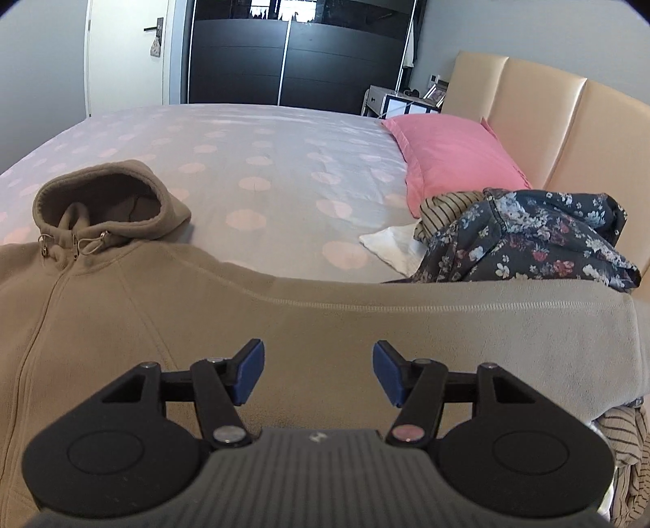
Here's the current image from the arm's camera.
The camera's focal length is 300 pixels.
camera range to the floral garment at (528, 240): 285 millimetres
the pink pillow at (451, 154) camera depth: 719 millimetres
distance camera to the white cloth at (390, 244): 504 millimetres
camera range to the tan fleece hoodie at (122, 309): 283 millimetres
3D dist the tan fleece hoodie at (122, 309) to the pink pillow at (451, 154): 799 millimetres
the striped garment at (447, 207) or the bed at (260, 134) in front: The striped garment
the spot at pixel (119, 152) range from camera: 708 millimetres
